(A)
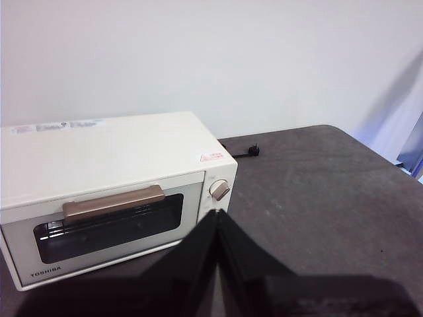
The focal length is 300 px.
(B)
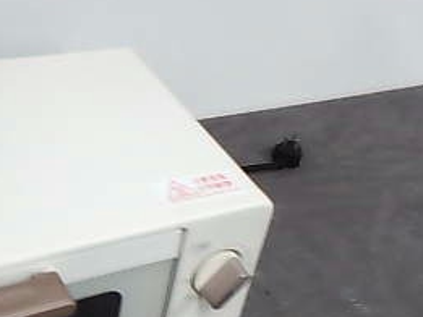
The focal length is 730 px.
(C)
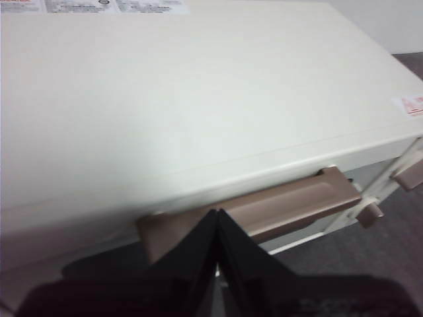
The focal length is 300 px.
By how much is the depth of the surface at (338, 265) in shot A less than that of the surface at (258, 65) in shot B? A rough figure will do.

30 cm.

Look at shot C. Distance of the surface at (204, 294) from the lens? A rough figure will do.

Approx. 9 cm.

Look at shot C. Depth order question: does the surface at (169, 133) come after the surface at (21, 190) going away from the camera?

Yes.

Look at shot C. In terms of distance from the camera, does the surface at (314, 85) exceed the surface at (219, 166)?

Yes.

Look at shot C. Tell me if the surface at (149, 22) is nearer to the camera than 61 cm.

Yes.

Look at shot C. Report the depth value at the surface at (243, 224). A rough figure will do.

Approx. 16 cm.

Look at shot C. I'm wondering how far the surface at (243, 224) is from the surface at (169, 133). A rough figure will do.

Approx. 7 cm.

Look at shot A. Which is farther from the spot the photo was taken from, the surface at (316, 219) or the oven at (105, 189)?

The surface at (316, 219).

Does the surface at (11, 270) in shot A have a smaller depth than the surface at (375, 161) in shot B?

Yes.

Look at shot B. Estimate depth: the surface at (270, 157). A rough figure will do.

Approx. 88 cm.

